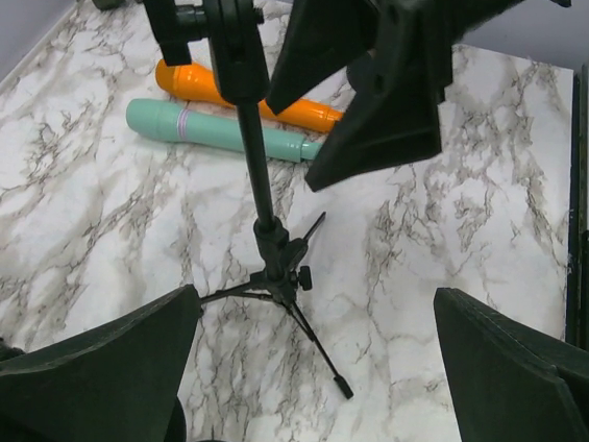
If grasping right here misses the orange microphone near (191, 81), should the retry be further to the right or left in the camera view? left
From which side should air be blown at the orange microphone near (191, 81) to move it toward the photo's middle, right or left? left
